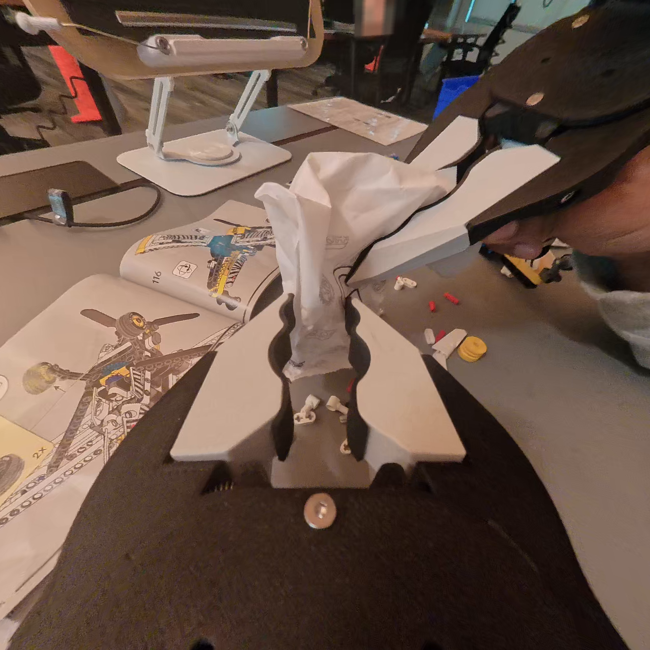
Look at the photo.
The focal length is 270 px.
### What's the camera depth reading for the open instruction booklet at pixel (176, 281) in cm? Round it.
23

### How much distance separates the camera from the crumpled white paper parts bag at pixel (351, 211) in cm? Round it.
12

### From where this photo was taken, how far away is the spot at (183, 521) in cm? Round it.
5

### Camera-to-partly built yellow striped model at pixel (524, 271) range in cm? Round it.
28

